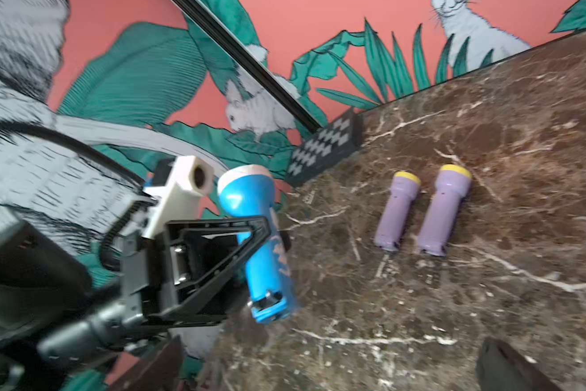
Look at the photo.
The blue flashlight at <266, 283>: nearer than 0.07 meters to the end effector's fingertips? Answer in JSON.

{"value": false}

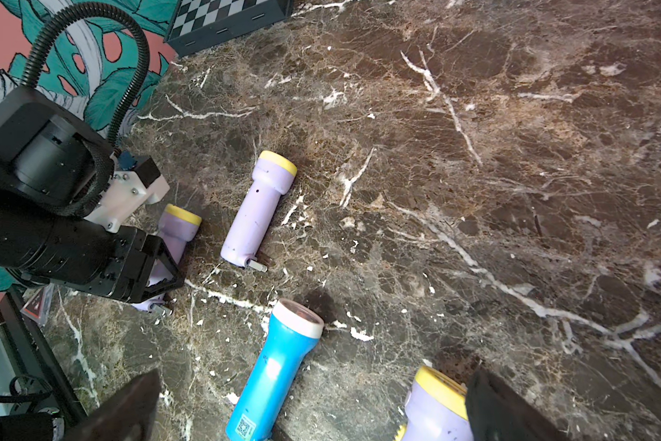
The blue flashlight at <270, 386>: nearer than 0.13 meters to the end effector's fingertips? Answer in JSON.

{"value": false}

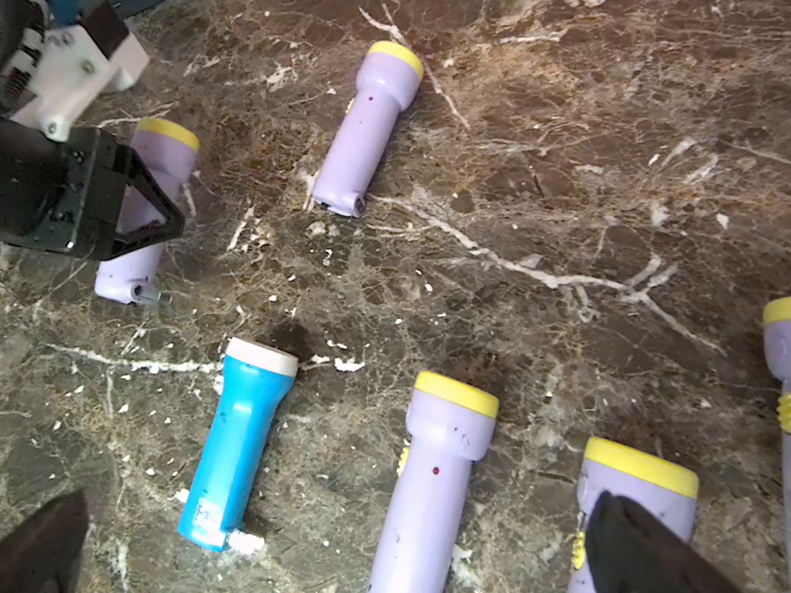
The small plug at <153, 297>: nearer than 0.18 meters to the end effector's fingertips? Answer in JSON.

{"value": false}

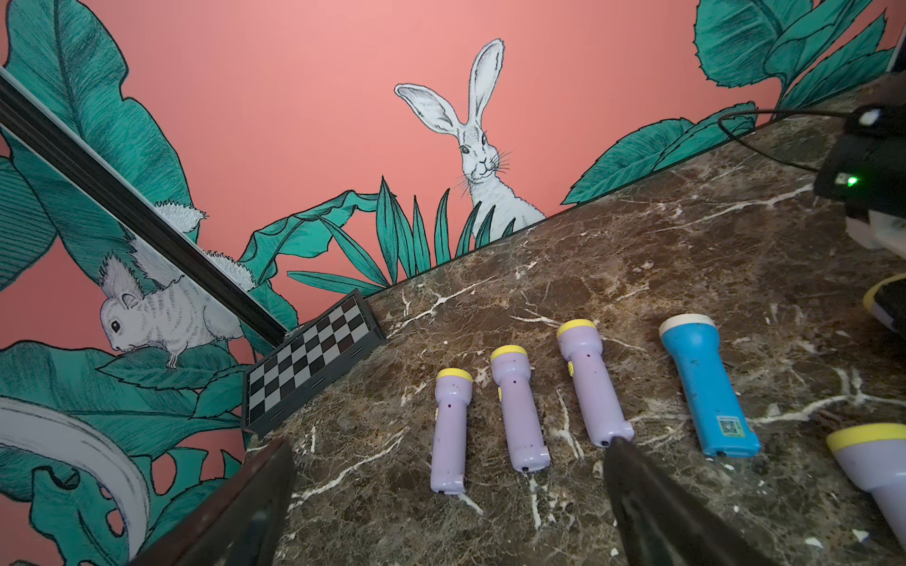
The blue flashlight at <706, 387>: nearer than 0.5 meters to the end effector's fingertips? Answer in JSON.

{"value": true}

